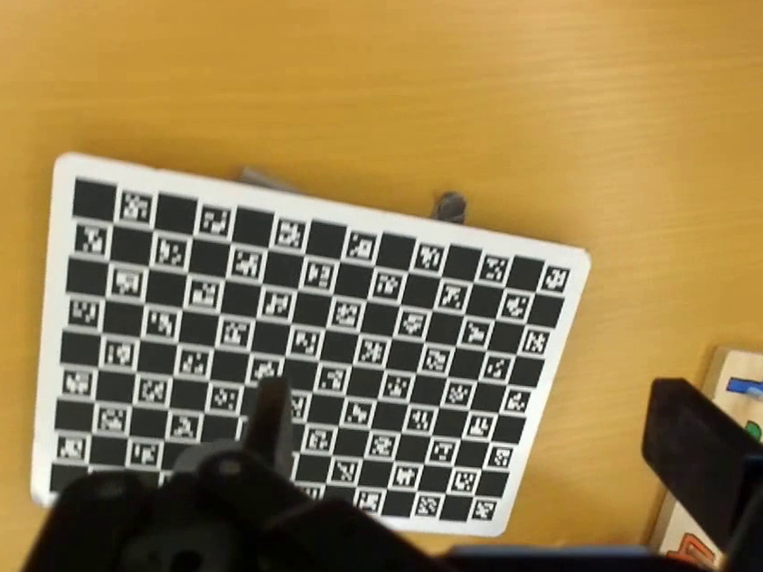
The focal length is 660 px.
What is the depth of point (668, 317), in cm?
43.6
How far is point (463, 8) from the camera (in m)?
0.359
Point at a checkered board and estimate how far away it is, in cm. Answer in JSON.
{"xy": [229, 284], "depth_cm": 36.0}
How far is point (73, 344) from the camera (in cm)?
35.6
